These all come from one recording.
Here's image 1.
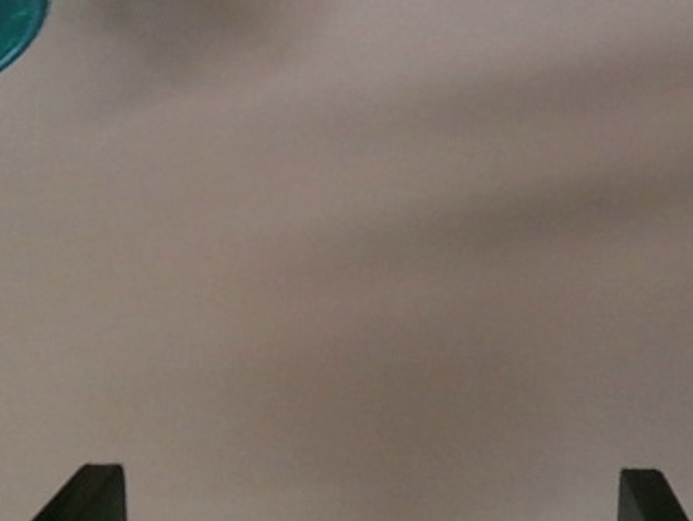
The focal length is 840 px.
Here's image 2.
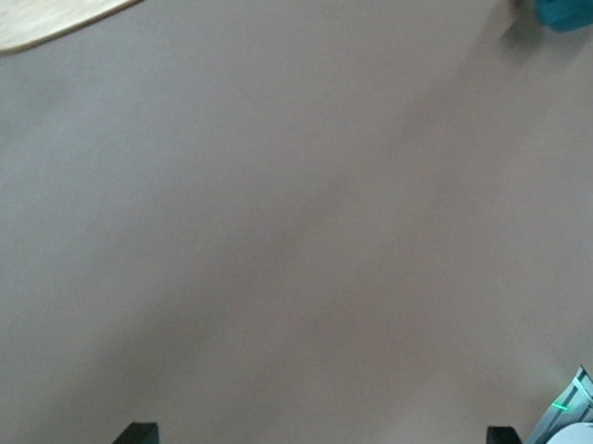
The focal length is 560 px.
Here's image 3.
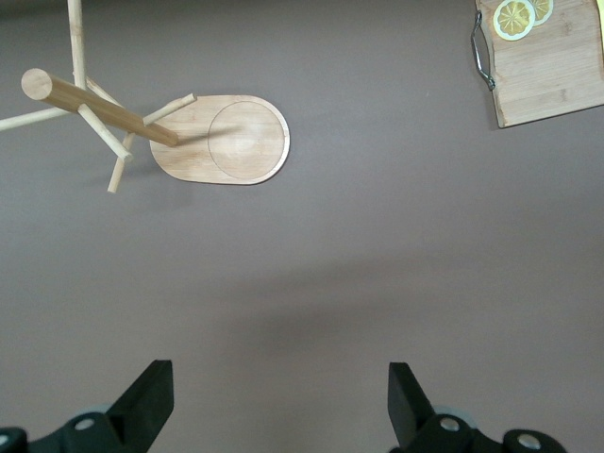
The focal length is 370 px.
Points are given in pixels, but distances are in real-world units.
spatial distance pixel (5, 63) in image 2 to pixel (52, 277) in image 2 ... 15.1 cm
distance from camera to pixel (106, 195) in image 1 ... 60.1 cm
